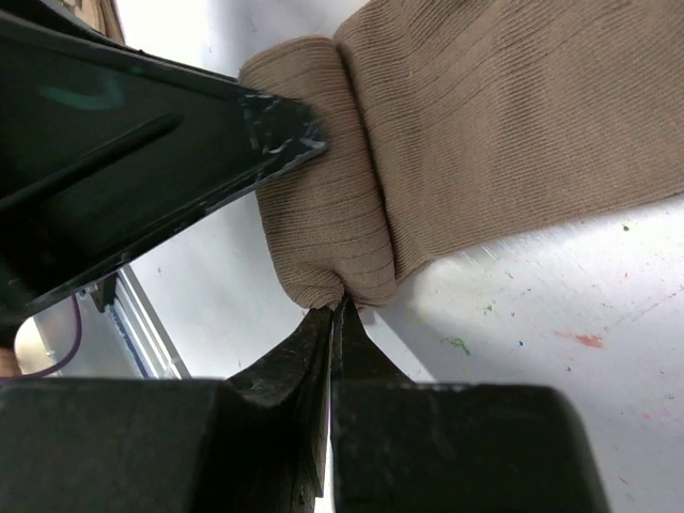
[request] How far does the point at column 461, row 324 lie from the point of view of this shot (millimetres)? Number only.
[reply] 132
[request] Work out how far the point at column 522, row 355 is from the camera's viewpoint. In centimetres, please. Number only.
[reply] 12.0
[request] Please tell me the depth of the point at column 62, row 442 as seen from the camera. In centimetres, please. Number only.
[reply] 3.1
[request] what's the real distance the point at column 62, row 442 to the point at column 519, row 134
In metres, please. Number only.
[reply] 0.102
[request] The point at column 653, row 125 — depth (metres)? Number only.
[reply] 0.086
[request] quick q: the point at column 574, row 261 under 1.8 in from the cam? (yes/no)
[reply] No
